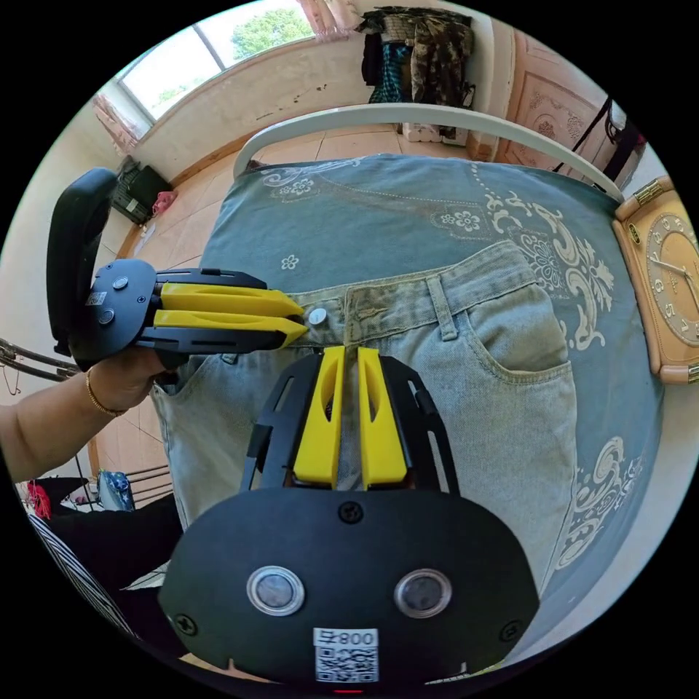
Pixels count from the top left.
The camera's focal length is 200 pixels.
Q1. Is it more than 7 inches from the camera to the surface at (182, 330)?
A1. no

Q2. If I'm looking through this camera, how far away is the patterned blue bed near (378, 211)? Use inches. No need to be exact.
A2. 8

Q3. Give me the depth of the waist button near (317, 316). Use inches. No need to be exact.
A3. 7

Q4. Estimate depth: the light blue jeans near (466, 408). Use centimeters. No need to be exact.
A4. 14

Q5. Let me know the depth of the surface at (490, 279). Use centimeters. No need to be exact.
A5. 14

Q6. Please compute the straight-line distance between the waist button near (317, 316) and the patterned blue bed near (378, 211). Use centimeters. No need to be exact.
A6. 15

